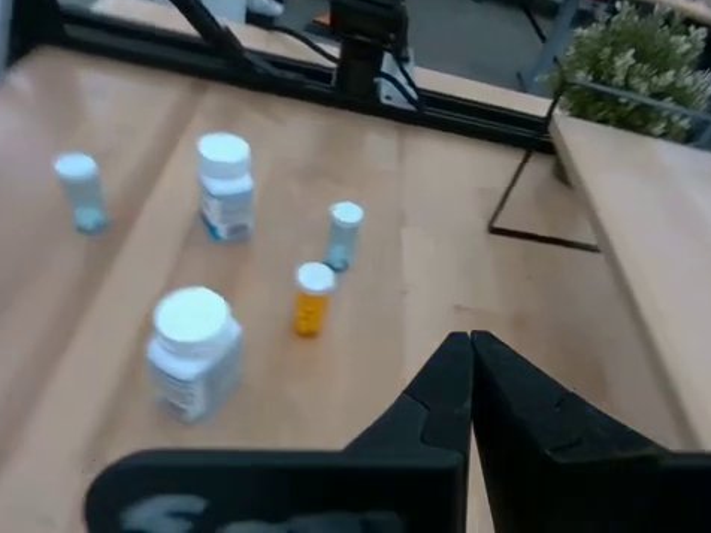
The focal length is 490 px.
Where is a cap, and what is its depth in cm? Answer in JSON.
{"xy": [224, 153], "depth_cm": 37.8}
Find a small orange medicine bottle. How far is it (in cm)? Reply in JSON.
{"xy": [314, 273], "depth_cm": 34.8}
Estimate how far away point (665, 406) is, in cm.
24.5
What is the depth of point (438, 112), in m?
0.65
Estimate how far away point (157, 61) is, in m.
0.58
